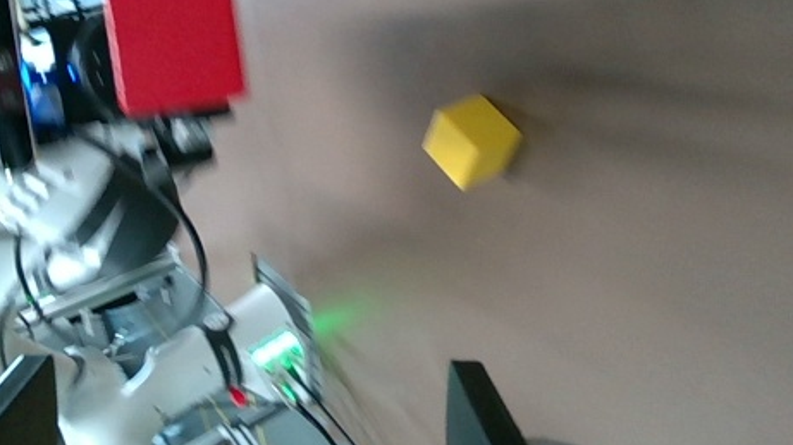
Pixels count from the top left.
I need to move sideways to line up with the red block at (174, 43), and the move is 3cm left.
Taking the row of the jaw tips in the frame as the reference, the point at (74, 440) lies below it.
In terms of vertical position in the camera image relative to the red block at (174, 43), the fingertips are further down.
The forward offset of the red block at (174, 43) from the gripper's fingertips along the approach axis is 6cm.
